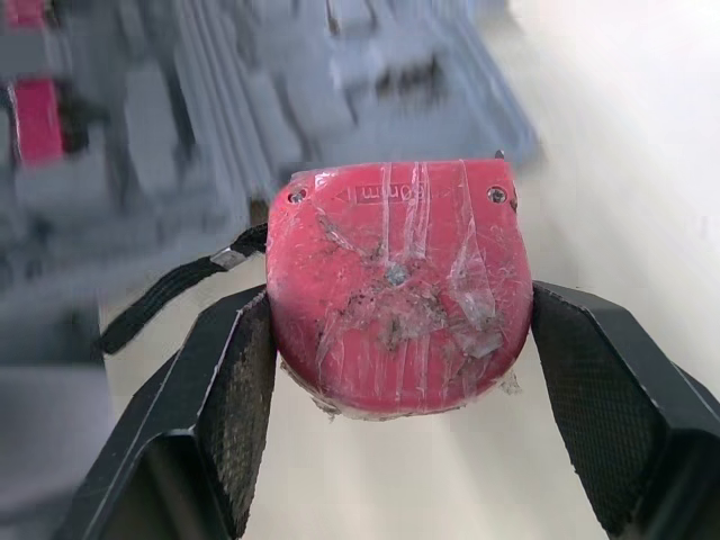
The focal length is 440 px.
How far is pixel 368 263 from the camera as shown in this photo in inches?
3.64

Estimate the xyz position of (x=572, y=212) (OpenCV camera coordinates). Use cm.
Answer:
(9.6, -2.7, 20.0)

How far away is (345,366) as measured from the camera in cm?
8.8

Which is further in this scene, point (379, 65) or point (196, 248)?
point (379, 65)

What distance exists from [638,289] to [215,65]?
214 mm

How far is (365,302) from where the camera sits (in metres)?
0.09

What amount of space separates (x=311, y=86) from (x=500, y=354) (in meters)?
0.17

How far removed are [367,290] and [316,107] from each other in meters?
0.14

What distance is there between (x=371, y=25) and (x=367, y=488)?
0.704ft

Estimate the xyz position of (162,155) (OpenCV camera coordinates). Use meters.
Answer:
(-0.085, -0.049, 0.189)

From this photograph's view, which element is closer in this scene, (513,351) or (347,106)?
(513,351)

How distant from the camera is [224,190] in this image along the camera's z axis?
0.608 feet

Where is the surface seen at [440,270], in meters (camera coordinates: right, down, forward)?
(0.016, 0.000, 0.092)

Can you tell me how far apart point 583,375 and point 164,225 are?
16.3 cm

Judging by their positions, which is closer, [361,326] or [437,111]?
[361,326]

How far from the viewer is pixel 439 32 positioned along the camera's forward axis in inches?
8.79

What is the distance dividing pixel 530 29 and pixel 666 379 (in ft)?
0.77

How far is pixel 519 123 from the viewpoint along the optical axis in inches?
8.02

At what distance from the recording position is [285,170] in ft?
0.59

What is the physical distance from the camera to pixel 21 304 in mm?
157

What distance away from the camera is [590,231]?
0.647 feet

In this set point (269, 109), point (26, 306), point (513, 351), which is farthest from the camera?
point (269, 109)

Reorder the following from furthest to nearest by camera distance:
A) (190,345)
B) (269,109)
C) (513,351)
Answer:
(269,109)
(513,351)
(190,345)
